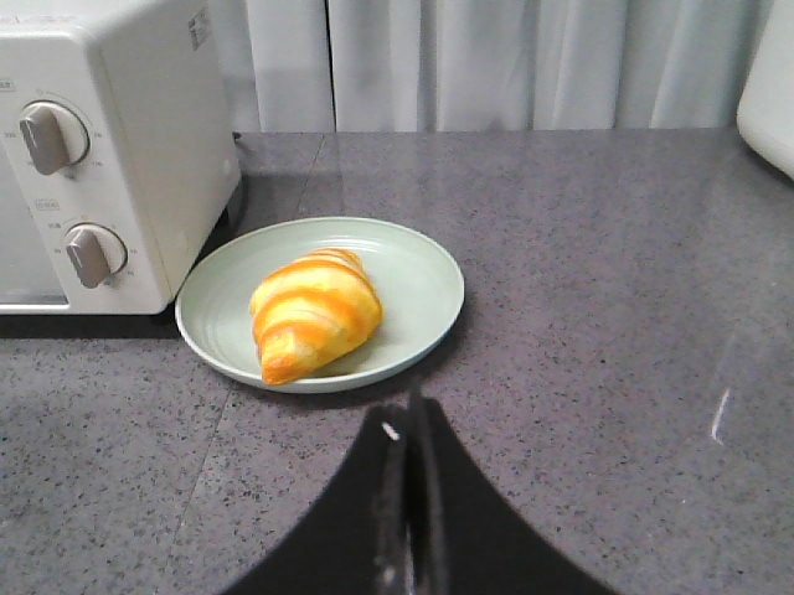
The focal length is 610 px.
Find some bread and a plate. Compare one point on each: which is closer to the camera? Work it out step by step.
Bread: at (315, 309), depth ≈ 35.6 cm
Plate: at (417, 279), depth ≈ 45.6 cm
Depths: 35.6 < 45.6
Closer to the camera: bread
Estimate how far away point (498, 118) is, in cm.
72.7
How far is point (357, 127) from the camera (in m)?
0.736
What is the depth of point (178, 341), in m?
0.420
